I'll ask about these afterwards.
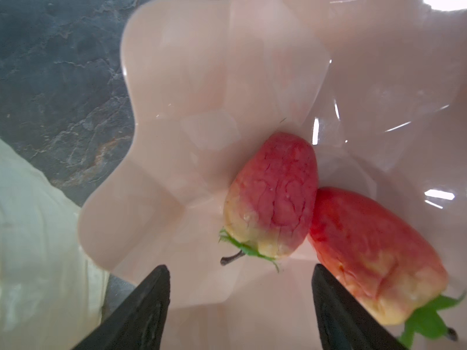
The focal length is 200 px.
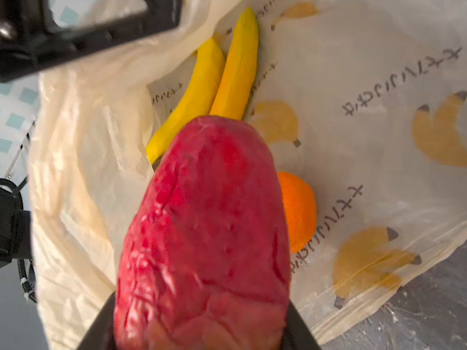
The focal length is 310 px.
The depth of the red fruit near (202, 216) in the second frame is 7.7 cm.
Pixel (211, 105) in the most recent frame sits 31.0 cm from the camera.
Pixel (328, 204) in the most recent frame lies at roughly 25.4 cm from the camera.
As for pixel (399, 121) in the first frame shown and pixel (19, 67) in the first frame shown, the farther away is pixel (19, 67) in the first frame shown.
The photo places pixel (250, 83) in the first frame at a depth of 10.9 cm.
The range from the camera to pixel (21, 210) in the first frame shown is 20.2 cm.
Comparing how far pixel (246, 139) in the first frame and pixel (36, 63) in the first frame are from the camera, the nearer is pixel (246, 139) in the first frame.
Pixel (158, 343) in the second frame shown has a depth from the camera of 7.0 cm.
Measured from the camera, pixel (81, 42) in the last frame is 12.2 cm away.
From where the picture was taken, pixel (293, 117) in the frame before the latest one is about 12.4 cm away.
